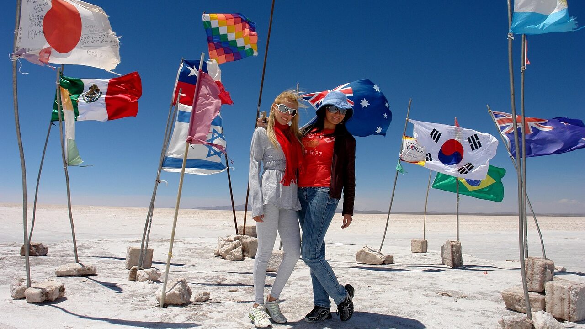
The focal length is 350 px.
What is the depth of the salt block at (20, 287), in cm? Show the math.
Edges: (18, 276), (18, 299)
True size: about 26.4 cm
Size in the image = 299 - 276 = 23 px
Distance = focal length * true size / size in the image = 350 * 26.4 / 23 = 401.7 cm
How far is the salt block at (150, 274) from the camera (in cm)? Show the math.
Edges: (136, 275), (161, 275)
True size: about 36.4 cm
Size in the image = 161 - 136 = 25 px
Distance = focal length * true size / size in the image = 350 * 36.4 / 25 = 509.6 cm
